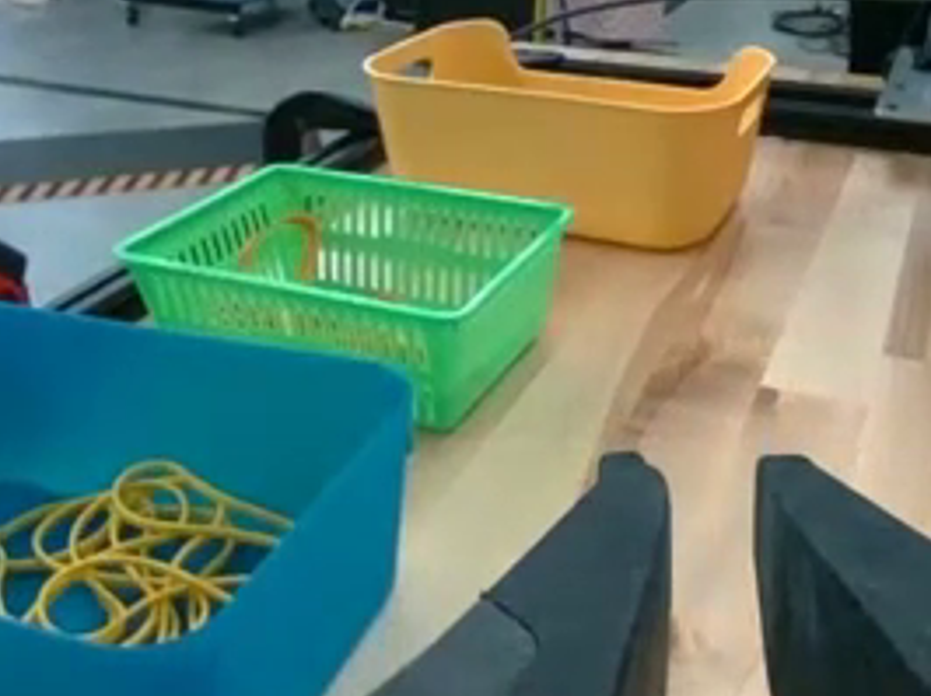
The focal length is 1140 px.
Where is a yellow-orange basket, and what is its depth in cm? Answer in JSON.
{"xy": [614, 148], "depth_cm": 54.7}
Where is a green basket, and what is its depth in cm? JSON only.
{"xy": [386, 271], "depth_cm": 51.0}
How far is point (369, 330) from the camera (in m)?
0.400
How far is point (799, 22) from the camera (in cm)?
385.5
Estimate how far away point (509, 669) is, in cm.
6.5
